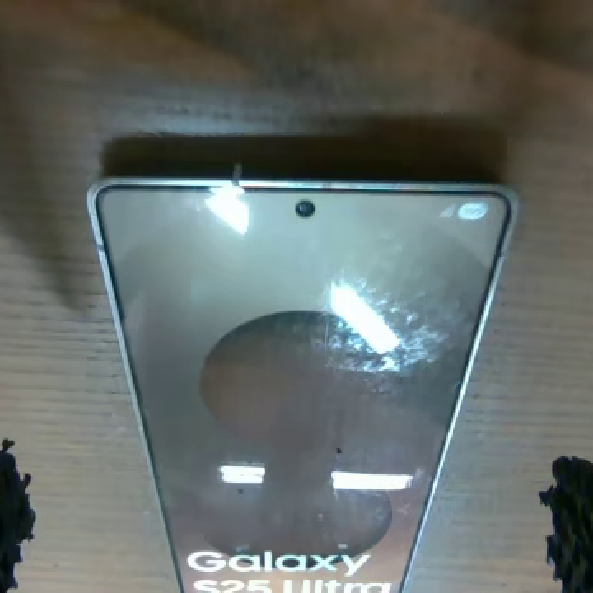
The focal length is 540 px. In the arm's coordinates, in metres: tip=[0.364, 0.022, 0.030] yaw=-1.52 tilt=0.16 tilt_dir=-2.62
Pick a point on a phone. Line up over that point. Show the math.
Phone: pixel (302, 289)
Where the gripper would land: (287, 372)
Error right in the image: about 0.003 m
Error up in the image: about 0.023 m
Image right, in the arm's axes = (cos(yaw), sin(yaw)) = (cos(-1.52), sin(-1.52)) = (0.051, -0.999)
Image up, in the arm's axes = (-sin(yaw), cos(yaw)) = (0.999, 0.051)
Move = error right * image right + error up * image up = 0.003 * (0.051, -0.999) + 0.023 * (0.999, 0.051) = (0.023, -0.002) m
New position = tip + move = (0.364, 0.022) + (0.023, -0.002) = (0.387, 0.020) m
Length of the move = sqrt(0.023^2 + (-0.002)^2) = 0.023 m
Lined up before moving (within 0.02 m)? 0.023 >= 0.02, so no
